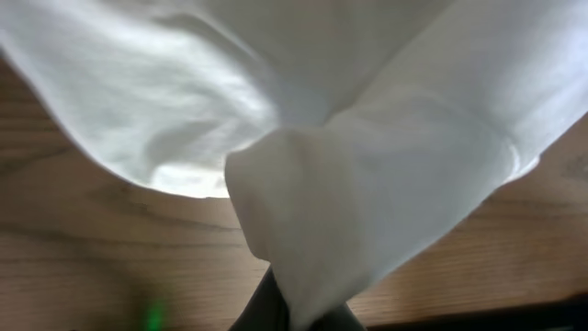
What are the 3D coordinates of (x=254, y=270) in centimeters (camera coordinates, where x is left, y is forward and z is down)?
(3.1, 21.9, 7.7)

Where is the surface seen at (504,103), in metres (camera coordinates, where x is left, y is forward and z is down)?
(-0.117, 0.165, -0.035)

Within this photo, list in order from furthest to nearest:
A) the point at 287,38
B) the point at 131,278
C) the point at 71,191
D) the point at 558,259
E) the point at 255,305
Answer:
the point at 558,259 → the point at 131,278 → the point at 71,191 → the point at 287,38 → the point at 255,305

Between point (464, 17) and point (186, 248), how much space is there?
212 mm

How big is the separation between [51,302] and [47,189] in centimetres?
10.0

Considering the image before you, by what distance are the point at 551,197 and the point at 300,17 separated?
22.4 cm

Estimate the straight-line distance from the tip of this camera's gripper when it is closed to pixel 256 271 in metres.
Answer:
0.136

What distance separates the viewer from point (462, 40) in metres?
0.153

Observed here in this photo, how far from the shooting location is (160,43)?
0.132 m

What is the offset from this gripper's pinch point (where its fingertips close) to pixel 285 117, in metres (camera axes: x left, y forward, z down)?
(0.005, 0.064, -0.060)

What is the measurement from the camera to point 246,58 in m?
0.143

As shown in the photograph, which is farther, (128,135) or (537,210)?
(537,210)

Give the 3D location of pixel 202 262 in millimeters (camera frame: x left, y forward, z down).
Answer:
(66, 209, 68)

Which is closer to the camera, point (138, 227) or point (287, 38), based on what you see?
point (287, 38)

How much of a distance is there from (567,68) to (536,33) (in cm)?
2.9

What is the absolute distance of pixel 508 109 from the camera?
167mm

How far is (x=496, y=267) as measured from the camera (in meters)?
0.252

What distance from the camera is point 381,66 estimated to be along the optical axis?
0.156 m

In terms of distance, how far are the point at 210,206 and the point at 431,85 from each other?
14.6cm

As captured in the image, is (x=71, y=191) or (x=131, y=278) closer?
(x=71, y=191)

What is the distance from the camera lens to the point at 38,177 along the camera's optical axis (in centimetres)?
16.4

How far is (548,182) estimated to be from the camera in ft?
0.693

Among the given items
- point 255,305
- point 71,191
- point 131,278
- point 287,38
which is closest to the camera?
point 255,305

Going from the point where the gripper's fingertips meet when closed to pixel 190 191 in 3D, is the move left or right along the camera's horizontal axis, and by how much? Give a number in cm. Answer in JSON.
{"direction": "left", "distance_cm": 6.1}

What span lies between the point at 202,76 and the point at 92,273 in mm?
161

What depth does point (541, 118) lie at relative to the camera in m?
0.172

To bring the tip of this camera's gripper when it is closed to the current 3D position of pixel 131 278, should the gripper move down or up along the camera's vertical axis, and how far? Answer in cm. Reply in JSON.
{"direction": "down", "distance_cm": 4.5}
